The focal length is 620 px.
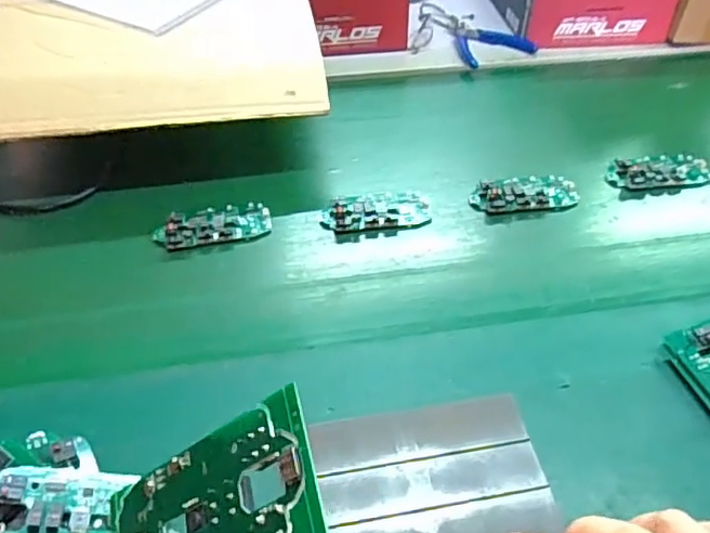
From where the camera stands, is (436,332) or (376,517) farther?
(436,332)

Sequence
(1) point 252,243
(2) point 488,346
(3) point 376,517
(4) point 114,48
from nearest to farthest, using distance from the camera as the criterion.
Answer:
(3) point 376,517
(2) point 488,346
(1) point 252,243
(4) point 114,48

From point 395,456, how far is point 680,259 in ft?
0.992

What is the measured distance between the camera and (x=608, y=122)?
708 mm

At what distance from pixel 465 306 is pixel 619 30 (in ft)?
1.607

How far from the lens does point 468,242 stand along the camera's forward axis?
0.535 meters

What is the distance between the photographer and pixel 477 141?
2.210 ft

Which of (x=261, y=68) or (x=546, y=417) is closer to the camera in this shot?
(x=546, y=417)

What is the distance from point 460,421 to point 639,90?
54.1 centimetres

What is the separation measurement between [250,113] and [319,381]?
264 millimetres

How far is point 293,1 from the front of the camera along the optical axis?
2.147 ft

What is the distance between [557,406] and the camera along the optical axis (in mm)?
408

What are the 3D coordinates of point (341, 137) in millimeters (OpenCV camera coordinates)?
(-14, -135, 646)

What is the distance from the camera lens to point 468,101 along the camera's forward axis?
732 mm

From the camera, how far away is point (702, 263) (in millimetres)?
510

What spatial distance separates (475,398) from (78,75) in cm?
44.2

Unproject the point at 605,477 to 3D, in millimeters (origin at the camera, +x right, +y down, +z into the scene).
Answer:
(152, 127, 375)

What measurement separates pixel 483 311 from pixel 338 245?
0.136 m

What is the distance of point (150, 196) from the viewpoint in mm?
578

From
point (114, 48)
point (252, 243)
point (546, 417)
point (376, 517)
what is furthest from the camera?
point (114, 48)

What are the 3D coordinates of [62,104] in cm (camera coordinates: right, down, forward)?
(-25.6, -14.1, 54.1)

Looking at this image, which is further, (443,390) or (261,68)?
(261,68)

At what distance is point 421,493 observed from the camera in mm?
356
